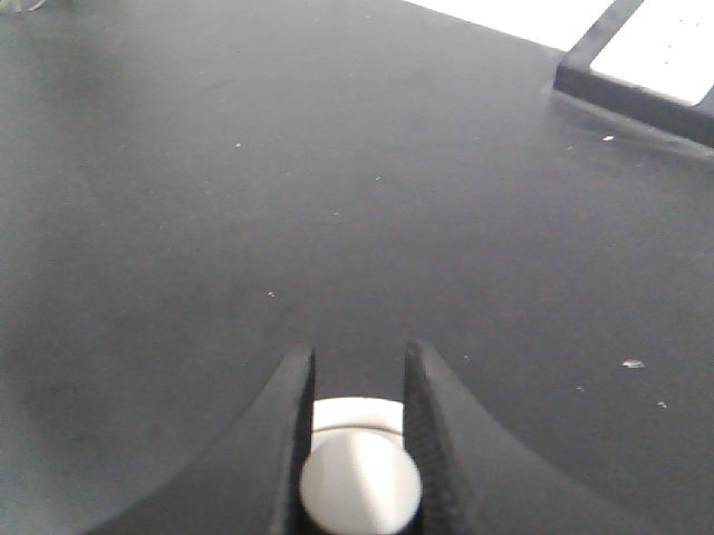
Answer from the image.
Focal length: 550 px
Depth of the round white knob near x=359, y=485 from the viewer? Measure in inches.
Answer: 3.3 inches
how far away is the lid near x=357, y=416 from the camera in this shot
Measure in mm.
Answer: 170 millimetres
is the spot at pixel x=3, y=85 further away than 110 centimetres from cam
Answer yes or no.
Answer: No
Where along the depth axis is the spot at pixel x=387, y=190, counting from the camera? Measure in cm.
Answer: 36.2 centimetres
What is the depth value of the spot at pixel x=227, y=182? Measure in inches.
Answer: 14.7 inches
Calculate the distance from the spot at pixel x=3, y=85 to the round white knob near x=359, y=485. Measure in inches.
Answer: 22.1 inches
